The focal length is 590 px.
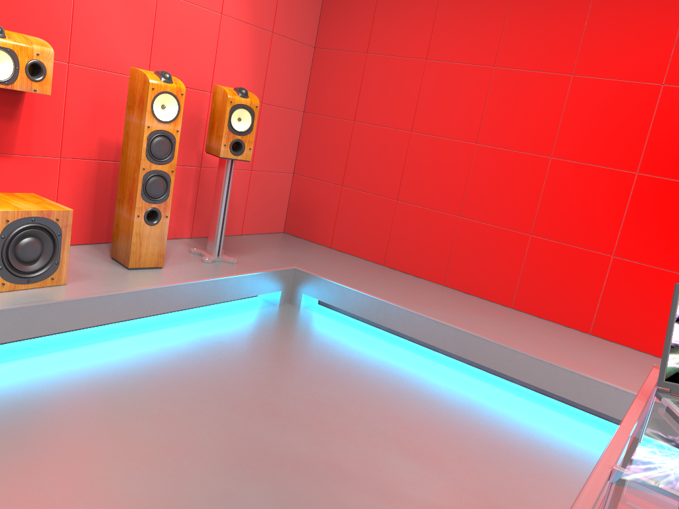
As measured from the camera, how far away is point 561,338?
341cm

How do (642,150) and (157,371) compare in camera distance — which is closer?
(157,371)

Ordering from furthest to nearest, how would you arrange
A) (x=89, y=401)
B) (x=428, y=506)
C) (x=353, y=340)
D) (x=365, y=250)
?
(x=365, y=250) > (x=353, y=340) > (x=89, y=401) > (x=428, y=506)

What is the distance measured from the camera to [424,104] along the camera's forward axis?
4.12 m

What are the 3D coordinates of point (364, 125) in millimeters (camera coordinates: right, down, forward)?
(187, -968, 4411)

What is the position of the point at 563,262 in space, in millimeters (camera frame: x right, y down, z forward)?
(1393, 47, 3660)

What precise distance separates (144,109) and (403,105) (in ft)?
6.34

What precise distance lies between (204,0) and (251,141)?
0.97m

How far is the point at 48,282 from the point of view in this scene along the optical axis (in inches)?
105

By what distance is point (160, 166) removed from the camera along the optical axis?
3095mm

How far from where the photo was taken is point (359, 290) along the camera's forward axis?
11.8 ft

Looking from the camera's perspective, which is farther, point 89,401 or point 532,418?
point 532,418

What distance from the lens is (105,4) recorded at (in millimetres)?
3163

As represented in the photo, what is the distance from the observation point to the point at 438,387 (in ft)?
9.91

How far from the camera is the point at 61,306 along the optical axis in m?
2.55

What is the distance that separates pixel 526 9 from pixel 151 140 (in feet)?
7.97

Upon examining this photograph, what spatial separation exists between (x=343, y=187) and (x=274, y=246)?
72cm

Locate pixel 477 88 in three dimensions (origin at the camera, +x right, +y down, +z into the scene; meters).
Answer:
(0.92, -1.10, 3.89)

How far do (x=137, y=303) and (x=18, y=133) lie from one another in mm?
1070

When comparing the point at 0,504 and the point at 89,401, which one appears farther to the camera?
the point at 89,401

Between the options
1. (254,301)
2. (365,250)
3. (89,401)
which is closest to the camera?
(89,401)

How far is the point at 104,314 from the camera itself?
9.01ft

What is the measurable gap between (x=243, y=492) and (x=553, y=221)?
8.57 feet
